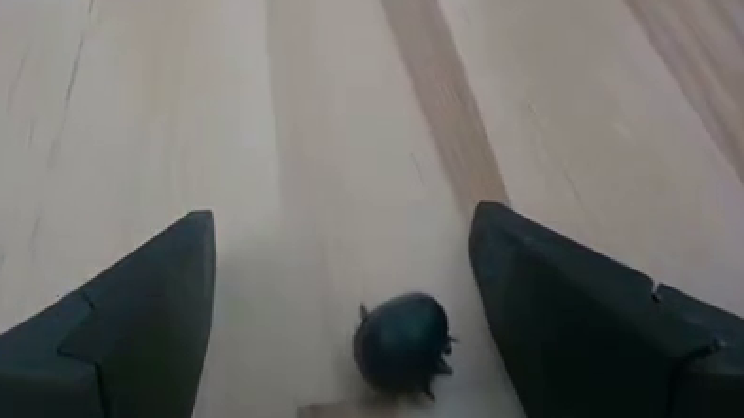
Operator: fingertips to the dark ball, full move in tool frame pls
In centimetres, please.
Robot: 0.7 to the right, 0.8 down and 1.9 back
